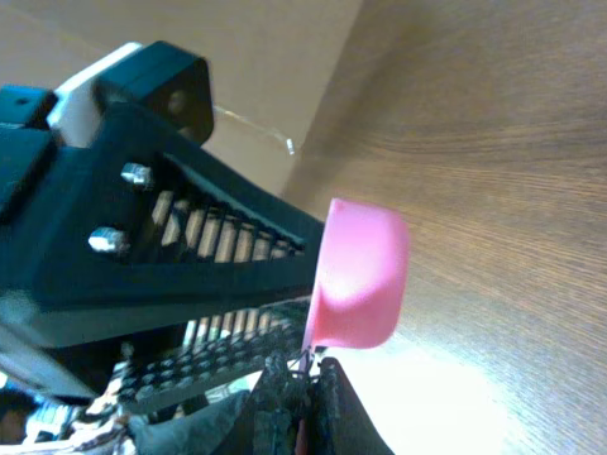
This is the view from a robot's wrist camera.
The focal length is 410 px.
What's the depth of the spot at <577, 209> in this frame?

10.0 inches.

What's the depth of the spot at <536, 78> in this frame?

12.8 inches.

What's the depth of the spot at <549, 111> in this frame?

11.8 inches.

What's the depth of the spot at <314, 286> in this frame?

4.3 inches.

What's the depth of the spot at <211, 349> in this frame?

5.8 inches.

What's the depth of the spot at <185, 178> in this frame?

4.7 inches.

